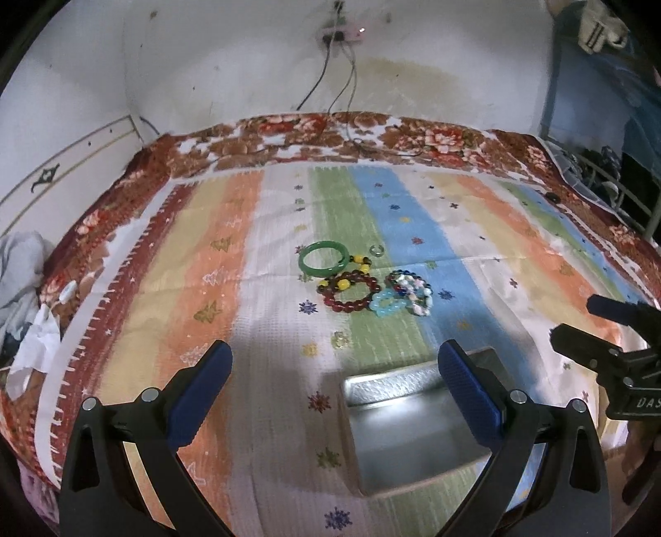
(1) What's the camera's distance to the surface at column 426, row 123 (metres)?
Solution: approx. 0.882 m
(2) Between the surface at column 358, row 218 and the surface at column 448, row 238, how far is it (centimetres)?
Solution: approx. 16.8 cm
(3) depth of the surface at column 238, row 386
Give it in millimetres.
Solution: approx. 222 mm
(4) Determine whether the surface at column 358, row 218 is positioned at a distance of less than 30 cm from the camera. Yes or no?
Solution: no
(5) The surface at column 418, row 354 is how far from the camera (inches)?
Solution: approx. 10.3 in
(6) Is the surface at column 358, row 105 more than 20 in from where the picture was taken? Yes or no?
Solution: yes
